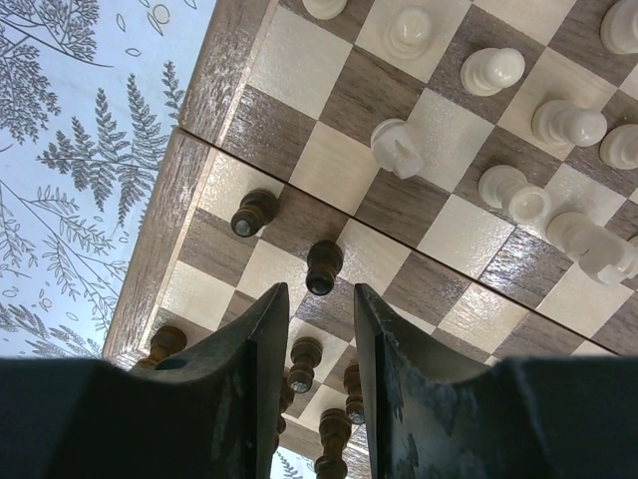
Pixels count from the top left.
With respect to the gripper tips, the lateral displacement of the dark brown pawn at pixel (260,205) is 23 mm to the left.
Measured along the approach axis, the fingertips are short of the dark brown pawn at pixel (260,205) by 31 mm.
